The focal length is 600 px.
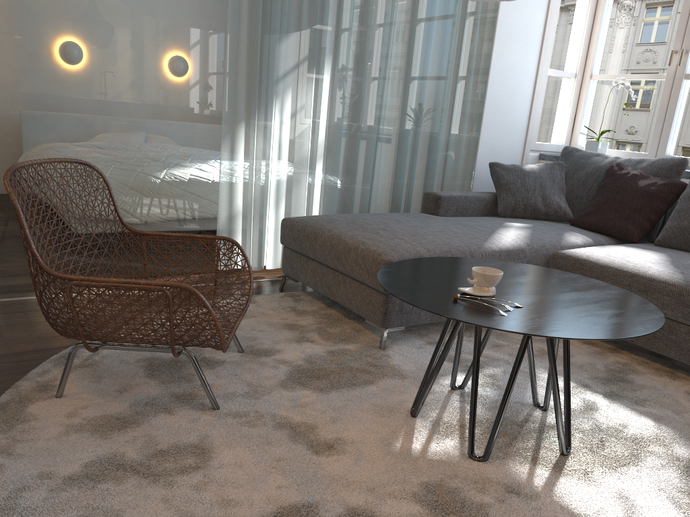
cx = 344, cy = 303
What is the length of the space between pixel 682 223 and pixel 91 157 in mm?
2901

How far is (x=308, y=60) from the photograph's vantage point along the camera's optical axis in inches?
125

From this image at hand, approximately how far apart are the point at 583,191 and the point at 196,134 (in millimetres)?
2291

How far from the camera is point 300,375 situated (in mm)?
2203

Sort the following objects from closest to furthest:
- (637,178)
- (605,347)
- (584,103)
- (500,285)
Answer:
(500,285) < (605,347) < (637,178) < (584,103)

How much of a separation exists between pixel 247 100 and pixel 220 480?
7.05 ft

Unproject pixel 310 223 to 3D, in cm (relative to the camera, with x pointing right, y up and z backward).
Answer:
(-17, 40, -299)

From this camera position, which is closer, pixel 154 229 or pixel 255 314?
pixel 255 314

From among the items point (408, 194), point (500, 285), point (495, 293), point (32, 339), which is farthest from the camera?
point (408, 194)

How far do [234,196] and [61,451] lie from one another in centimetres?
186

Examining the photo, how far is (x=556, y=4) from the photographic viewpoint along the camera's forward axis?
402 centimetres

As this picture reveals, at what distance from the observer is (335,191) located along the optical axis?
11.5ft

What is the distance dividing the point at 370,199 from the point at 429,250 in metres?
1.19

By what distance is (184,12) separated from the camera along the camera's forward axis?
279cm

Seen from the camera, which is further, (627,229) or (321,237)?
(627,229)

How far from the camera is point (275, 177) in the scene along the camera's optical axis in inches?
129

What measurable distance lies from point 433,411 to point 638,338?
1.14 m

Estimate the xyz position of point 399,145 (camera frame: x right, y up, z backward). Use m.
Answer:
(0.33, 0.97, -3.67)

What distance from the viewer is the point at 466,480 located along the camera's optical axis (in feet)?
5.39

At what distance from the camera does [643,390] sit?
92.2 inches

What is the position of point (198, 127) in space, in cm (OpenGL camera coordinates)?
(-73, 88, -298)

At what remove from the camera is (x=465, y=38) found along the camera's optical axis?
3703mm
